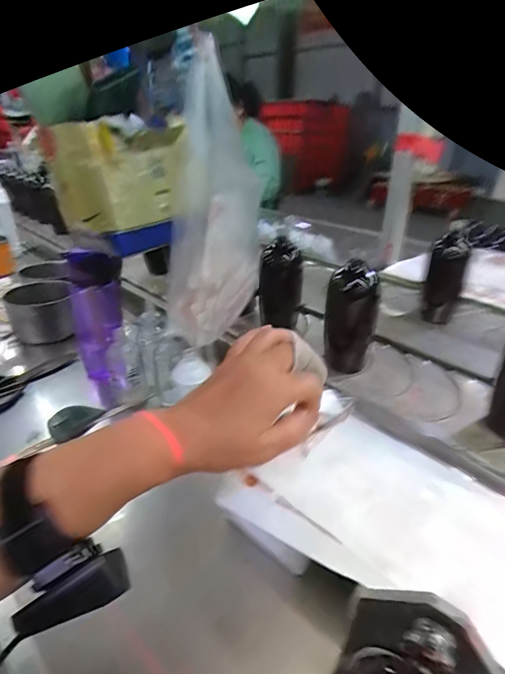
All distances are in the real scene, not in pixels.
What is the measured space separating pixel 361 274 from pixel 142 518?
44.7 centimetres

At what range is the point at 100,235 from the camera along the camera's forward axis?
1.397 ft

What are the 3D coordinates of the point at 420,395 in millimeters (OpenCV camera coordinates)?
(263, 91, 603)

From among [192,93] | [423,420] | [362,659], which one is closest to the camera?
[362,659]

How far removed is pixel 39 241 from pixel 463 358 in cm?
119.3

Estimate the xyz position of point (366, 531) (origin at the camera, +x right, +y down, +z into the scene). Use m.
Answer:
(0.108, 0.185, 0.367)

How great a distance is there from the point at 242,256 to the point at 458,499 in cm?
38.9

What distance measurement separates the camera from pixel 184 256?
1.549 feet

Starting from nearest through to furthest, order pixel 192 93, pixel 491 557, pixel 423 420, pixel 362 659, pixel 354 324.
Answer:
1. pixel 362 659
2. pixel 491 557
3. pixel 192 93
4. pixel 423 420
5. pixel 354 324

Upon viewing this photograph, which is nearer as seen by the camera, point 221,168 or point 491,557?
point 491,557

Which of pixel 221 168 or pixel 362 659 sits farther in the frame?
pixel 221 168

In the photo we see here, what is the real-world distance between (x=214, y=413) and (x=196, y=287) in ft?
0.85

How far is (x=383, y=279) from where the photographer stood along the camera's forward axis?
978mm

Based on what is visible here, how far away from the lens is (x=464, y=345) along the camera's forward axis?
0.76 meters

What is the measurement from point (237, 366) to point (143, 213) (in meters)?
0.24

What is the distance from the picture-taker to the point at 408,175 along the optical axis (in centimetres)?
95.0

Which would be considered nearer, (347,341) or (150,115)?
(150,115)

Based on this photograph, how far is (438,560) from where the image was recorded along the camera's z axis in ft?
1.13

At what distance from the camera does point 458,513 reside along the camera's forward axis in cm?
38.3

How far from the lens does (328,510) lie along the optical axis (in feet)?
1.25

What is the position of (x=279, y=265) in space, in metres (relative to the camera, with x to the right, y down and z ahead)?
(0.049, -0.129, 0.699)

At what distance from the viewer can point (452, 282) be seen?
776 millimetres

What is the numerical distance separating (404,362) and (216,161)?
1.473 ft
